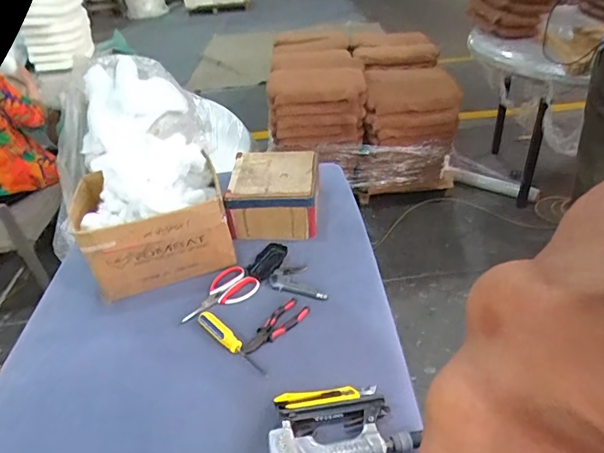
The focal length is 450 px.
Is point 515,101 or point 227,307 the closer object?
point 227,307

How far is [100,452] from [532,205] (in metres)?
2.231

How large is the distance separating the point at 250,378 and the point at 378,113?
5.078 feet

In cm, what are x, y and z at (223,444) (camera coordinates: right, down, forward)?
(-12.4, 34.5, 70.8)

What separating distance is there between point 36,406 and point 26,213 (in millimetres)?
1431

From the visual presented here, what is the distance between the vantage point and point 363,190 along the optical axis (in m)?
2.447

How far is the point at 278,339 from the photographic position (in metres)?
0.861

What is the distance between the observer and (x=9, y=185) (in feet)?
6.258

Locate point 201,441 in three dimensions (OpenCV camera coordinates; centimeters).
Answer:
(-16.2, 34.7, 72.2)

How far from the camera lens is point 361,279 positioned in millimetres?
982

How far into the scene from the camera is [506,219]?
2181 millimetres

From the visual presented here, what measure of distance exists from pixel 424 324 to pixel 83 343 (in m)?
1.381

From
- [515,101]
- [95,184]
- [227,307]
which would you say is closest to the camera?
[227,307]

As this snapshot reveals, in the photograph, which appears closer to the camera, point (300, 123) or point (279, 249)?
point (279, 249)

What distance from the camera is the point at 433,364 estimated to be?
5.285ft

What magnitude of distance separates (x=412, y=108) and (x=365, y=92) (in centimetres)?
26.8

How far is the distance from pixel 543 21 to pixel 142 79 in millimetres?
1743

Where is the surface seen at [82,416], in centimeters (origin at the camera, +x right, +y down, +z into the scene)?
(-38.6, 33.3, 78.6)

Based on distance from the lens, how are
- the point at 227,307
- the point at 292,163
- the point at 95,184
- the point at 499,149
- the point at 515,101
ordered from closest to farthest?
the point at 227,307 → the point at 95,184 → the point at 292,163 → the point at 515,101 → the point at 499,149

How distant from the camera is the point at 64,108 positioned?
213.9cm

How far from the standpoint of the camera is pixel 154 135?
2.040 m

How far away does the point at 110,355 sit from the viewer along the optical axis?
0.867 metres

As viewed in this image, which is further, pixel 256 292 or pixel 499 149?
pixel 499 149
